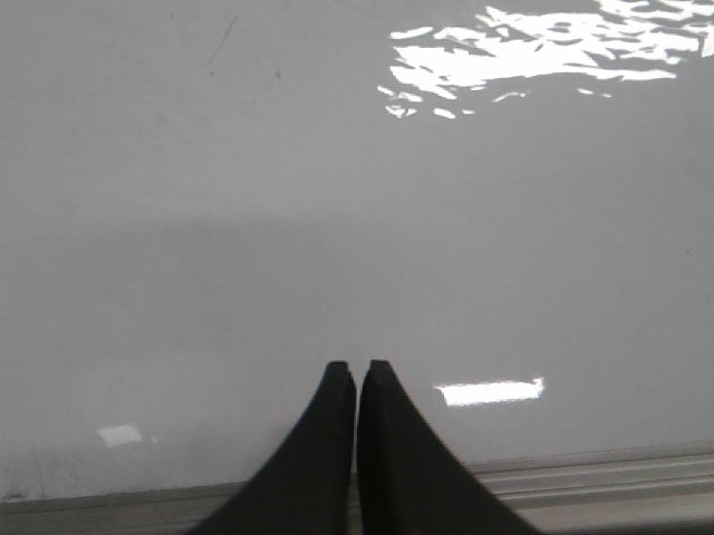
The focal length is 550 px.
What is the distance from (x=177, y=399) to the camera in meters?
0.15

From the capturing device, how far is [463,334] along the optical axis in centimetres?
14.2

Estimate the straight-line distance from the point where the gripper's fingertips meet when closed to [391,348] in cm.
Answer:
2.9

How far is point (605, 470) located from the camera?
13.6 cm

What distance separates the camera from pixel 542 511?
135mm

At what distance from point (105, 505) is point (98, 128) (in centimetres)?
10.1

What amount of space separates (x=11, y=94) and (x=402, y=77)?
0.11 m

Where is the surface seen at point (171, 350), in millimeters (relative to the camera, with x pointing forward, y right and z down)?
(147, -50, 28)

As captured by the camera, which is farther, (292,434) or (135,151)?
(135,151)

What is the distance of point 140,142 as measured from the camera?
0.506 ft

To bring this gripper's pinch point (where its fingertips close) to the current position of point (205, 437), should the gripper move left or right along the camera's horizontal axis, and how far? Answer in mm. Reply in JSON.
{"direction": "left", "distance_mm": 39}

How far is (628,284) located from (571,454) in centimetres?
4.6

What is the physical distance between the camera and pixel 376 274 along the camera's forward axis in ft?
0.47

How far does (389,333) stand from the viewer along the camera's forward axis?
0.14 m

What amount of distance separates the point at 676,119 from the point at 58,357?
0.18 meters

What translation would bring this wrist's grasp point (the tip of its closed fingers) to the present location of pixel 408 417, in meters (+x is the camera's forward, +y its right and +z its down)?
(-0.027, 0.009, -0.005)

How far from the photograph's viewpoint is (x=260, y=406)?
0.472ft

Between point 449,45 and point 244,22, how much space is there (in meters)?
0.06

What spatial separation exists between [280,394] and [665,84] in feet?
0.44

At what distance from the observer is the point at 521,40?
6.07 inches

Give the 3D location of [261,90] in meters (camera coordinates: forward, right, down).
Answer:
(0.153, -0.027, -0.043)

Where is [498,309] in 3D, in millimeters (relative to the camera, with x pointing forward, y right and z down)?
(142, 36, 16)

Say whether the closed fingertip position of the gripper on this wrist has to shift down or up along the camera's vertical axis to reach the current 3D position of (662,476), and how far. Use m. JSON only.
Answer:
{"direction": "down", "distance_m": 0.023}

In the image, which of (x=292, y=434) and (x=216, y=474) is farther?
(x=216, y=474)
